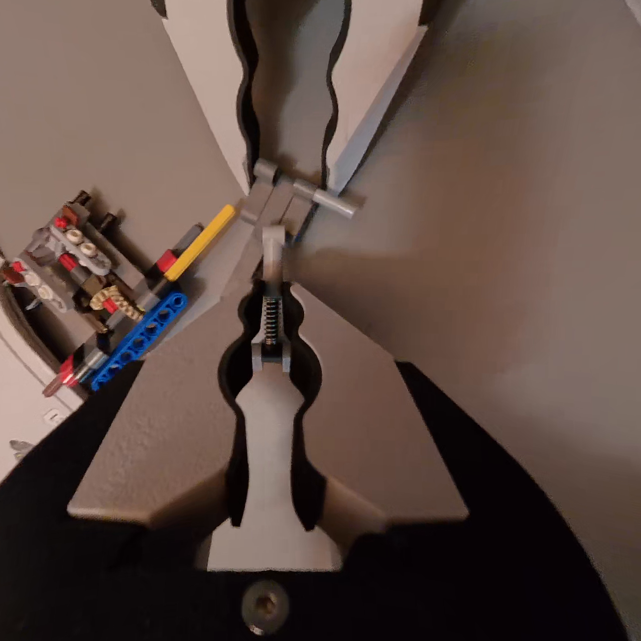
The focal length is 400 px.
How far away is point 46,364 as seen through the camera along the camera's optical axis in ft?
0.555

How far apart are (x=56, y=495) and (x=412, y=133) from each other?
0.164 meters

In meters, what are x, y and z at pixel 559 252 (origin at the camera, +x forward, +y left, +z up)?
(0.164, -0.087, 0.025)

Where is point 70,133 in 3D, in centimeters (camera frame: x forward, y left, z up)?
(17.4, 11.6, 8.6)

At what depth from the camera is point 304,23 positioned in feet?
0.533

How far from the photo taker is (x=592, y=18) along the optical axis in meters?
0.155

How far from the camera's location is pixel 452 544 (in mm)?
63

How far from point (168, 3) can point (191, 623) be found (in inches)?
5.63

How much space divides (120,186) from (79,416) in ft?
0.443

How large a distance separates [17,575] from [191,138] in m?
0.166

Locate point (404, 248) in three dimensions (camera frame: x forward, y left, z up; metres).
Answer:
(0.169, -0.032, 0.028)

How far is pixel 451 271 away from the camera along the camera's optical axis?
16.8 cm

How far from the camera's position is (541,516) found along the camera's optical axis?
0.225 ft

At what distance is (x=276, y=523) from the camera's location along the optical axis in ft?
0.610

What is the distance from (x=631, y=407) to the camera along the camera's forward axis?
168mm

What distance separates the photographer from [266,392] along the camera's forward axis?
0.590ft
